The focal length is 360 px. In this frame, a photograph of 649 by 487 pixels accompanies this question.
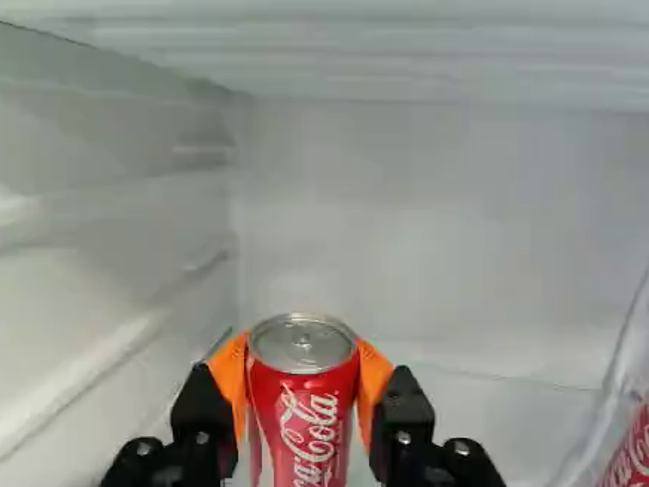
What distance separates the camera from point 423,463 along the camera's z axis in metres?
0.112

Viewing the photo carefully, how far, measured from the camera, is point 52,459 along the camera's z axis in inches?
7.31

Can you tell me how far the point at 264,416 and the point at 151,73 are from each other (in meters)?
0.245

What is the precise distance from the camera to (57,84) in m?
0.190

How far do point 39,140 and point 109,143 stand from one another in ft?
0.157

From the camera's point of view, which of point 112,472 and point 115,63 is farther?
point 115,63

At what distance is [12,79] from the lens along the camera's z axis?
16.7cm

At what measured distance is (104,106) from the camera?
22.3 cm

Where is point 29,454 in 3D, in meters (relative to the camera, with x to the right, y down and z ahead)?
(-0.162, 0.115, 0.172)

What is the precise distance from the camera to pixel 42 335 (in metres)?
0.181

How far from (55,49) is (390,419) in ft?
0.788

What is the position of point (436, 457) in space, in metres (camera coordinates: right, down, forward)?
(0.039, 0.074, 0.117)

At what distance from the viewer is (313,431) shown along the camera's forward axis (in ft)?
0.513

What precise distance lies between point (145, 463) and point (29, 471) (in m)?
0.135

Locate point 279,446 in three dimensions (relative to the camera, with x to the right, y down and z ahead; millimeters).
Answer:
(-22, 99, 163)

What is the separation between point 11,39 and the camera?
166mm

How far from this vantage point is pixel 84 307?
8.19 inches

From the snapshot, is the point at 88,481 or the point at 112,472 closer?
the point at 112,472

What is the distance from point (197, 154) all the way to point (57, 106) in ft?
0.452

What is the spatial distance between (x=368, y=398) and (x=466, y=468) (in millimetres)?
48
